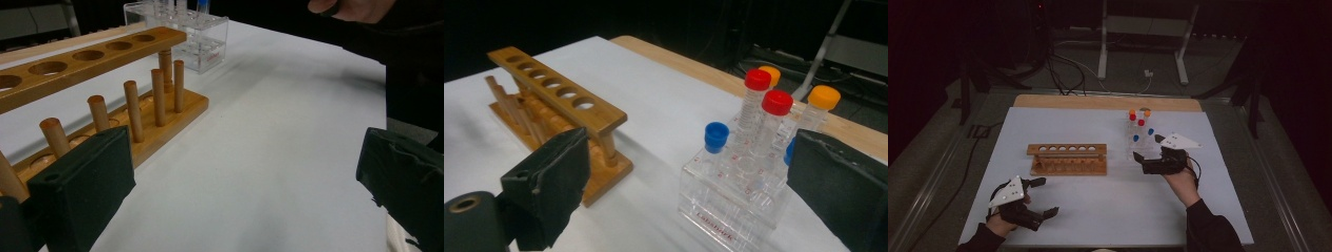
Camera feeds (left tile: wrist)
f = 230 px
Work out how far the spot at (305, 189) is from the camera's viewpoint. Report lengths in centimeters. 20.4
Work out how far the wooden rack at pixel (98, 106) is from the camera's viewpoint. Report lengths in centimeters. 15.3
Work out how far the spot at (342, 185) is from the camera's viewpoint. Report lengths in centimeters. 21.1
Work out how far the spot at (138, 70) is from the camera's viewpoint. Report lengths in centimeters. 35.4
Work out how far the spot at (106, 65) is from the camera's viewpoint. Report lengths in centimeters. 17.6
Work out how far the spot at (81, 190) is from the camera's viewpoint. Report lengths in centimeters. 6.0
